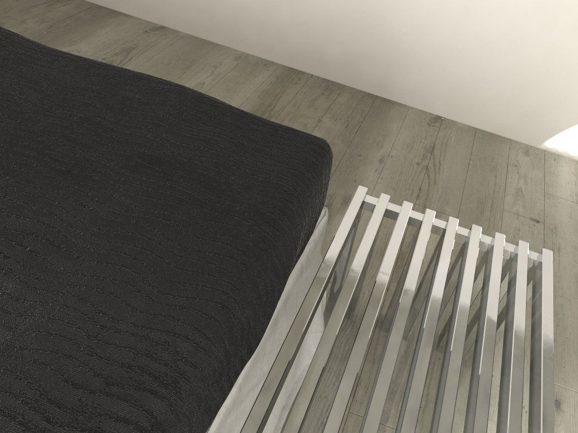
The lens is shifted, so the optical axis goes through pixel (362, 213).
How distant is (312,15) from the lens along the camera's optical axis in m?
2.76

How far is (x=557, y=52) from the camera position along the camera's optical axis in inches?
99.3

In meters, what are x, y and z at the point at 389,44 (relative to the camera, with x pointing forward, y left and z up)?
(2.74, -0.15, 0.94)

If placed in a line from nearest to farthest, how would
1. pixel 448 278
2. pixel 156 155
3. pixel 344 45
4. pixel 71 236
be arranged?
pixel 71 236
pixel 156 155
pixel 448 278
pixel 344 45

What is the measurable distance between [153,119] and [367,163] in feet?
4.71

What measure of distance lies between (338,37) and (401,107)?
0.53m

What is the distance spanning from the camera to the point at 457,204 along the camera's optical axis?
236 centimetres

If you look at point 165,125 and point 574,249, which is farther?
point 574,249

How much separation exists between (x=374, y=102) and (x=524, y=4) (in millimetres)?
942

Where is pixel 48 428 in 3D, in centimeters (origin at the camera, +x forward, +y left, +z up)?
(63, 40, -27)

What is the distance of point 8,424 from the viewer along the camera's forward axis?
618 mm

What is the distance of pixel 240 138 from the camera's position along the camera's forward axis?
3.70 feet

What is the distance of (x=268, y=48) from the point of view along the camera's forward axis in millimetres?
2967

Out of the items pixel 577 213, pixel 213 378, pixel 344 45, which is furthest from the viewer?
pixel 344 45

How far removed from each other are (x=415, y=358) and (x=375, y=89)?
2.13m

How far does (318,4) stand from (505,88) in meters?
1.13

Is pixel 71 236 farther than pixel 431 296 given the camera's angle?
No

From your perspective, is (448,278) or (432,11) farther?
(432,11)

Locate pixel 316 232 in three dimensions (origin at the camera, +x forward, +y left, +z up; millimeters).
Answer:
(1316, 123, -53)

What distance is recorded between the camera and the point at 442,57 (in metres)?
2.71

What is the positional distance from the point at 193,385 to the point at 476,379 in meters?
0.62

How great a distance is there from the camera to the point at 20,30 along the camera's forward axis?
2.72 meters

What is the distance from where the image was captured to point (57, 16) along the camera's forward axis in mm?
2902
